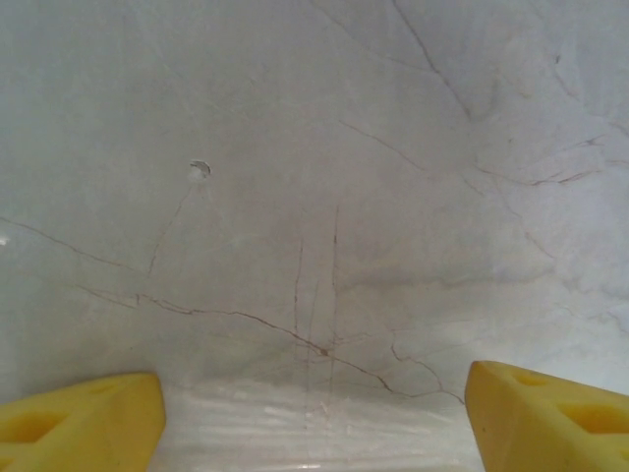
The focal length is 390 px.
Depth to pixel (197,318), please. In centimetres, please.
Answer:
8.4 centimetres
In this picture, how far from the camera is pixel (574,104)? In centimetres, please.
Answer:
9.1 centimetres
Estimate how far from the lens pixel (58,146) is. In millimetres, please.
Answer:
68 millimetres
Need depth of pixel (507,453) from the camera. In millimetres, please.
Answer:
74 millimetres
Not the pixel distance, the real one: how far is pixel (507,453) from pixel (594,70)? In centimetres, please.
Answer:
8.8 centimetres
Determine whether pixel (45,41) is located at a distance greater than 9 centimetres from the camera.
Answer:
no
